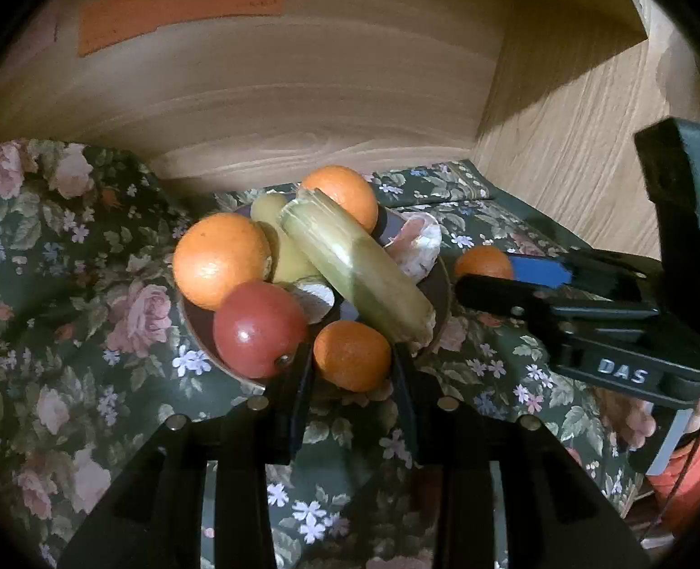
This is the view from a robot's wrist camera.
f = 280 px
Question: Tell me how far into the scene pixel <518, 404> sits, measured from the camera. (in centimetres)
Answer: 14.8

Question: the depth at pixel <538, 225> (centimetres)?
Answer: 31.9

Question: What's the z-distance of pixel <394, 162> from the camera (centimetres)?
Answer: 35.1

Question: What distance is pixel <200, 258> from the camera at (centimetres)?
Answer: 13.7

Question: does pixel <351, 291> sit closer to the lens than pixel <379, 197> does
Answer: yep

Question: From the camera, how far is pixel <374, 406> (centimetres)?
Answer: 15.0

